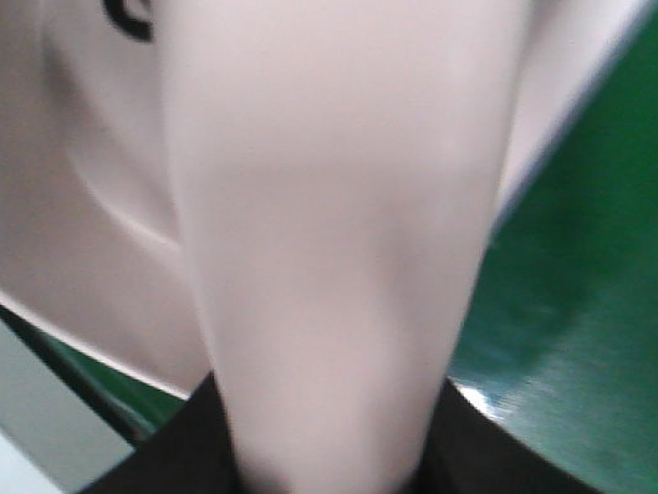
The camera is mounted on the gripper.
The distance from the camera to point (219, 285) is 3.2 inches.
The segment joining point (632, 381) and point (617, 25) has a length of 4.2 inches.
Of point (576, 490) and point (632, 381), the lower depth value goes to point (576, 490).
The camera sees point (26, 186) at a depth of 6.0 inches.
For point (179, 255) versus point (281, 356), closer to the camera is point (281, 356).
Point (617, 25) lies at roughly 6.5 inches from the camera.
